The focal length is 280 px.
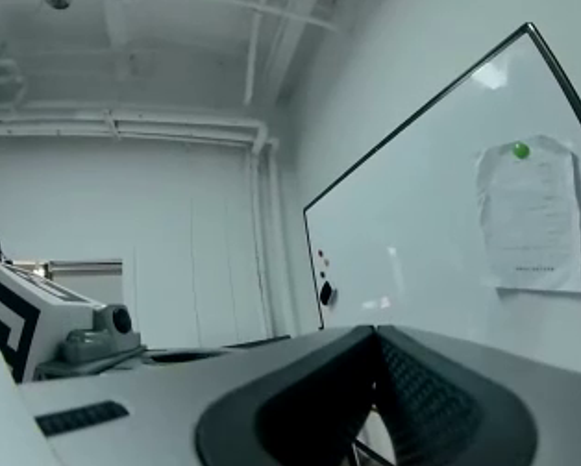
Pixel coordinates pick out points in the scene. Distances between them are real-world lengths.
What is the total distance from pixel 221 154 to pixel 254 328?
151.6 cm

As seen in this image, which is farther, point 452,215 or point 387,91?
point 387,91

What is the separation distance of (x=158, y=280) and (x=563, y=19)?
264.3cm

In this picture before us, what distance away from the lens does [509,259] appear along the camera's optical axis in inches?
17.20

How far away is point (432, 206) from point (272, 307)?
1.839 metres

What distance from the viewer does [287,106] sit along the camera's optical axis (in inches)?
108.01

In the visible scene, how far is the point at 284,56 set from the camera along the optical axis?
2133 mm

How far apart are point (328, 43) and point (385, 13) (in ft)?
2.475

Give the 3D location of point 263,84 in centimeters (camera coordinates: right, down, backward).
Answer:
(-30.8, -139.2, -248.2)

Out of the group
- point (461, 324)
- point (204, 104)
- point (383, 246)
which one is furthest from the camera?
point (204, 104)

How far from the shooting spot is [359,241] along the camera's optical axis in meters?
0.918

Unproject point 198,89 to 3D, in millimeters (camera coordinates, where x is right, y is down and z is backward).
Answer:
(-905, -1288, -2445)

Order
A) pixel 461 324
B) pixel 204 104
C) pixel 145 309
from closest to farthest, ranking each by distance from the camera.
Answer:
1. pixel 461 324
2. pixel 145 309
3. pixel 204 104

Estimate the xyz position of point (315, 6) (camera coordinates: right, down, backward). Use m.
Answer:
(0.098, -1.761, -1.789)

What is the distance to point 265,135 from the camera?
2318 mm

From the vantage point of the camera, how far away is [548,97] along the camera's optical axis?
0.321 meters

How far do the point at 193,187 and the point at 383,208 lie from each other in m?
1.987

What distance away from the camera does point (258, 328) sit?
86.81 inches

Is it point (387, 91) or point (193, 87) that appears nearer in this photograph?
point (387, 91)

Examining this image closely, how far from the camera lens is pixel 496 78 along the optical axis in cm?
41.1

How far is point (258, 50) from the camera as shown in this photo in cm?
223.8

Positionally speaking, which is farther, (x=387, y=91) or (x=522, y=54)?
(x=387, y=91)

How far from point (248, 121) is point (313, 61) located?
0.754m
